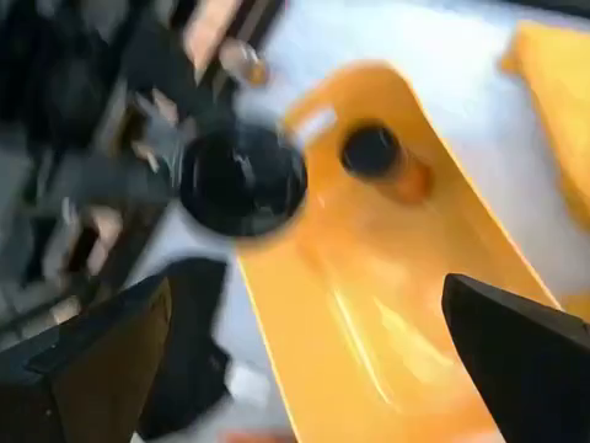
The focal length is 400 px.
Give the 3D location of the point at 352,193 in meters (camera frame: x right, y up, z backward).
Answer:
(0.059, 0.029, -0.422)

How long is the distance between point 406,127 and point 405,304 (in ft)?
0.52

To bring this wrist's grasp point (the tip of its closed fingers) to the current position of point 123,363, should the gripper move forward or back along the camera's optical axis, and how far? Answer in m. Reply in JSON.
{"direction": "back", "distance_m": 0.031}

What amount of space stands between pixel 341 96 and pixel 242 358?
31.2 centimetres

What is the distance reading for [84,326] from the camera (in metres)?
0.07

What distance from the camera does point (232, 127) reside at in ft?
0.58

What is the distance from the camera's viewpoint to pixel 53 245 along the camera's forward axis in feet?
0.63

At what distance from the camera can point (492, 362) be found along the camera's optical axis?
0.289ft

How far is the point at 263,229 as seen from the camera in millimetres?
176

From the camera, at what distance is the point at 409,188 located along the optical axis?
0.35 metres

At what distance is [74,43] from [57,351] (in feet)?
0.52

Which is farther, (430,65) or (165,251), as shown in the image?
(165,251)

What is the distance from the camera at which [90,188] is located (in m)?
0.17

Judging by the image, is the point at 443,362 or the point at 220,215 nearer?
the point at 220,215

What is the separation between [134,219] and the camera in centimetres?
64.4

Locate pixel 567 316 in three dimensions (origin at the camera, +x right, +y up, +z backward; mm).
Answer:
(54, -19, -82)

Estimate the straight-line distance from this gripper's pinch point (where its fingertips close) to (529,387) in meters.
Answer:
0.05

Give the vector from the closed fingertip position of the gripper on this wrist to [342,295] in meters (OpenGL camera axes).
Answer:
(0.043, -0.056, -0.294)

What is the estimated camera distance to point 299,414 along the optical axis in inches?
11.44

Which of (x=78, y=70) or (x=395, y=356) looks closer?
(x=78, y=70)

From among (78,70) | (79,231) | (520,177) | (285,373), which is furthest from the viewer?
(520,177)

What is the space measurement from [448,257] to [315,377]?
0.15 meters

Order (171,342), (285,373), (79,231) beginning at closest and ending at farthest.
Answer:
(79,231), (285,373), (171,342)

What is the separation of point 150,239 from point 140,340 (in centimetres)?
56.4

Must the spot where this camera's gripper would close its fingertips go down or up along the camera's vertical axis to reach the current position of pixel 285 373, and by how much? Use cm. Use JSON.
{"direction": "down", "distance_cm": 9.6}

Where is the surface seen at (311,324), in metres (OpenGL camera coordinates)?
(0.014, -0.092, -0.357)

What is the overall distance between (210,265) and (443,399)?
12.30 inches
